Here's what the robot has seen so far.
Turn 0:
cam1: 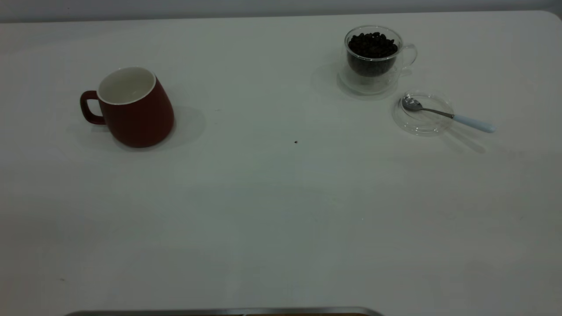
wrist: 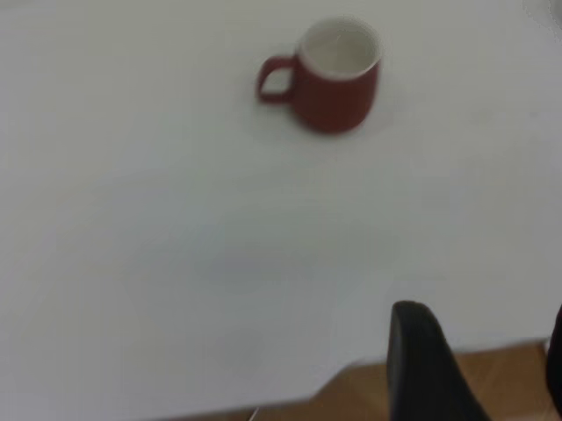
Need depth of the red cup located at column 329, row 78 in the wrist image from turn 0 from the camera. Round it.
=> About 0.49 m.
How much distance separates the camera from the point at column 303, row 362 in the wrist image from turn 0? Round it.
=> Roughly 0.46 m from the viewpoint.
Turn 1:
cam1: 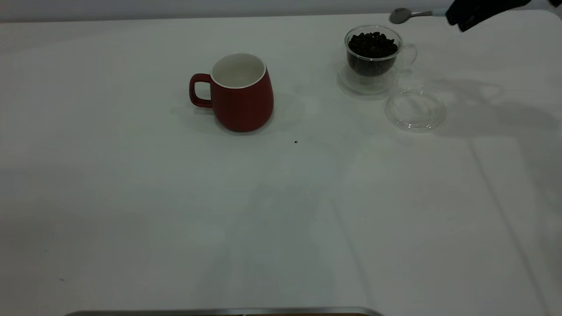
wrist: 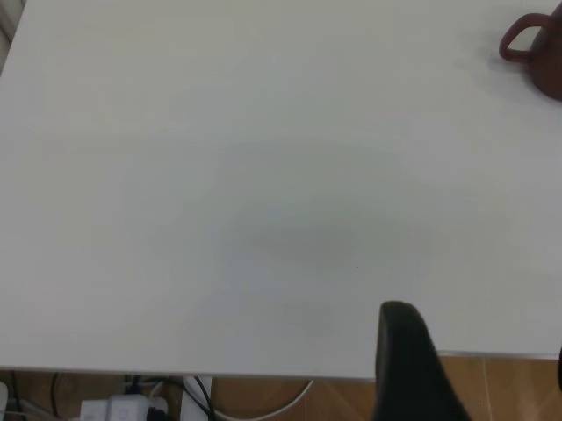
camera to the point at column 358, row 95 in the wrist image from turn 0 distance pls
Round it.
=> Depth: 0.52 m.
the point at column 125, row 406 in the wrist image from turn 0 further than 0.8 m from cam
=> No.
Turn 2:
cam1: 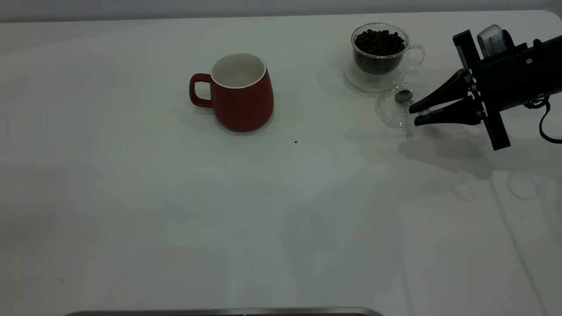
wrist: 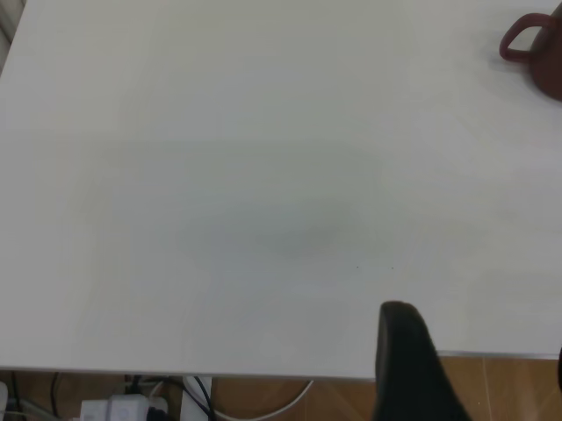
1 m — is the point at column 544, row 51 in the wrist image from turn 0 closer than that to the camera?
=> Yes.
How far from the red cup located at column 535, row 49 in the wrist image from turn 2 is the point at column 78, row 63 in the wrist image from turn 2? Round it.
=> Roughly 0.48 m.
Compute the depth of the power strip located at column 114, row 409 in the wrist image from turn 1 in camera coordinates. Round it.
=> I'd estimate 1.26 m.
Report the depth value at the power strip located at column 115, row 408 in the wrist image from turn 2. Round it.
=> Approximately 1.26 m.
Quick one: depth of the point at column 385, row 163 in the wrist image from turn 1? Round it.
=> That's 0.53 m.
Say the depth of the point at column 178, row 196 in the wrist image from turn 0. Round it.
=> About 0.52 m from the camera.
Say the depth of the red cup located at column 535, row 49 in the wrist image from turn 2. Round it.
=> Roughly 0.55 m from the viewpoint.
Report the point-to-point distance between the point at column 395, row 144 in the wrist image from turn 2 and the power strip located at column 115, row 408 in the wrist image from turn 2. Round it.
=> They're about 1.03 m apart.
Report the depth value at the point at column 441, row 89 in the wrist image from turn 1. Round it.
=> Approximately 0.57 m.
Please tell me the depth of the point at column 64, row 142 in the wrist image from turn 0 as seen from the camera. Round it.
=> 0.54 m from the camera.
